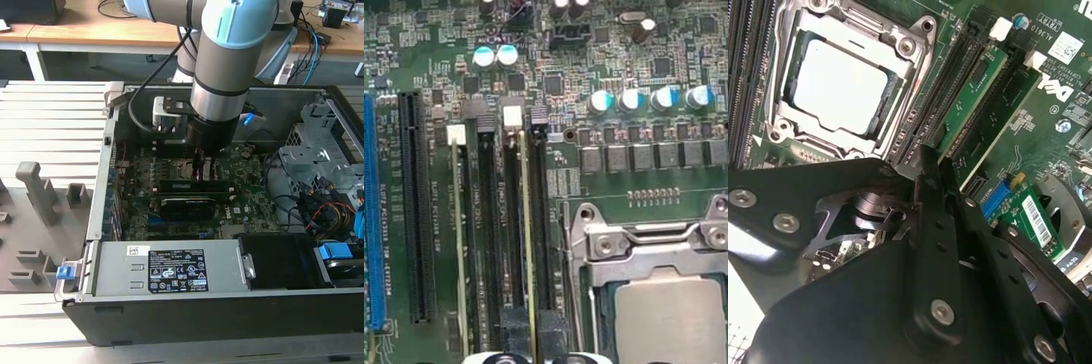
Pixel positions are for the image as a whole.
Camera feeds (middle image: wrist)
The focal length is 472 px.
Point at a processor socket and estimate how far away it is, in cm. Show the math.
Location: (672, 314)
Edge pixels: (614, 323), (727, 321)
Size in pixels = √((727 − 614)² + (323 − 321)²) = 113 px
Real size ≈ 4.5 cm
Distance from the camera = focal length × real size / size in pixels = 472 × 4.5 / 113 = 18.8 cm
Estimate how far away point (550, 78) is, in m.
0.19
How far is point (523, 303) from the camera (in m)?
0.18
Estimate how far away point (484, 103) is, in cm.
18.6
